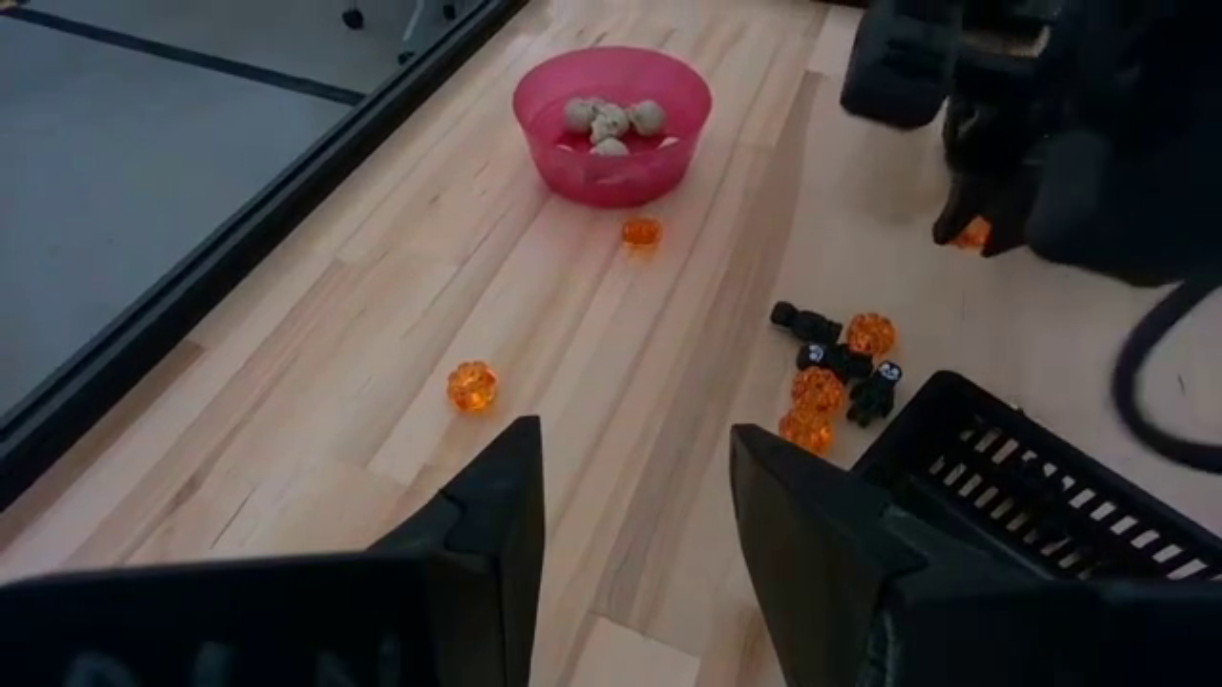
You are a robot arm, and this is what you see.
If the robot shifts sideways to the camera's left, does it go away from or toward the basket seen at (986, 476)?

away from

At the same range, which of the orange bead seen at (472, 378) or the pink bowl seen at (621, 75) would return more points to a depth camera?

the pink bowl

